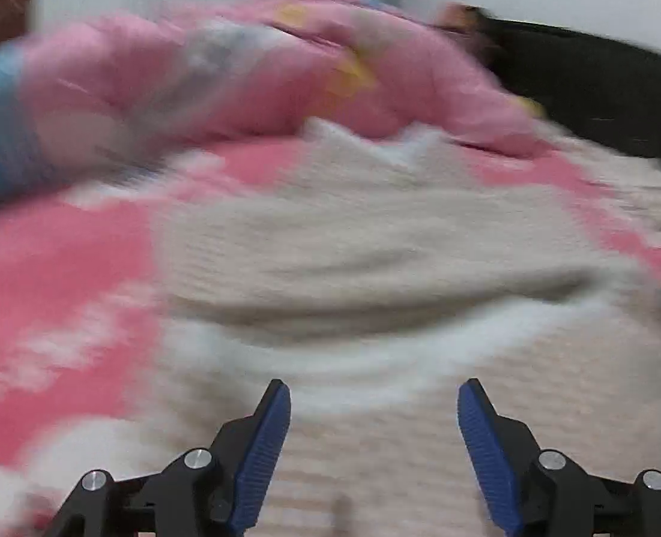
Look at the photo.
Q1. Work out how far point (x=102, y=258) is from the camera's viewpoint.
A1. It's roughly 30.5 centimeters from the lens.

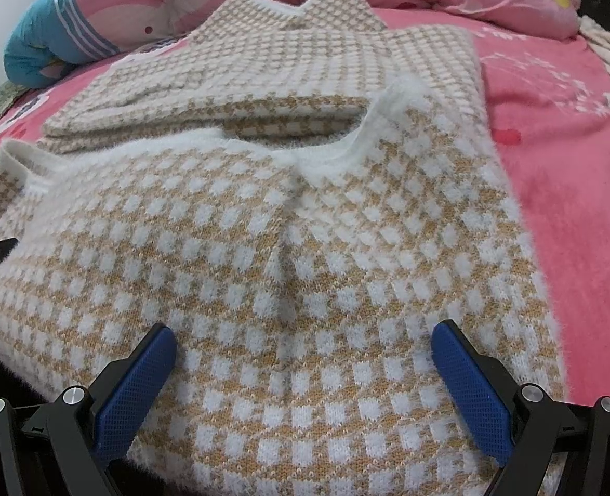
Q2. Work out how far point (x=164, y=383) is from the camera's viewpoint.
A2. It's roughly 10.3 centimeters from the lens.

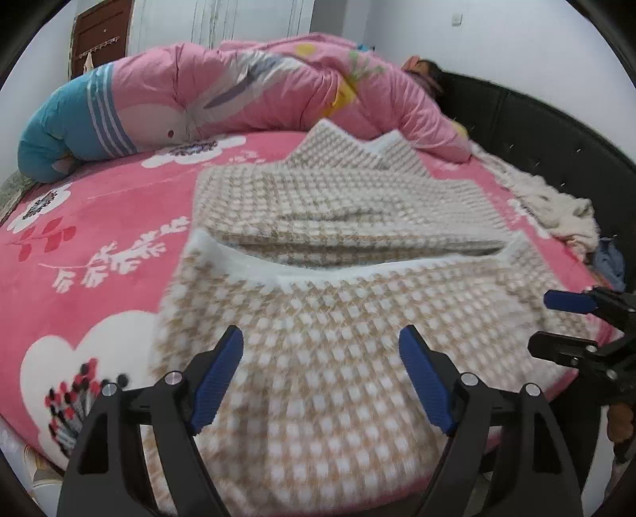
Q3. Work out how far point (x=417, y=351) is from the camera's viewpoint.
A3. It's roughly 9.3 centimeters from the lens.

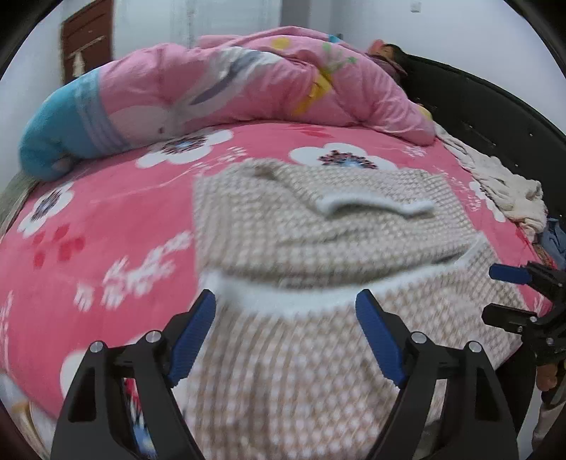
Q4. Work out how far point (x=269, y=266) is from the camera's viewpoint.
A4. It's roughly 20.1 centimeters from the lens.

